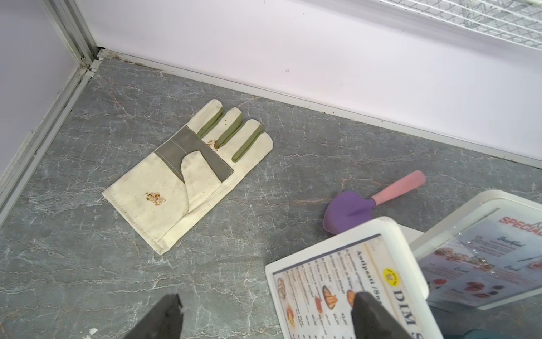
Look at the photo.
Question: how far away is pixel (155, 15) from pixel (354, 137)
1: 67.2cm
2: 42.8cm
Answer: 2

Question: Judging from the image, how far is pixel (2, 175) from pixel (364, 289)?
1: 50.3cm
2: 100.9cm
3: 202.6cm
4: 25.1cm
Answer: 1

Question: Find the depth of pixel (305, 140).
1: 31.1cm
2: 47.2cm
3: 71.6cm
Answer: 2

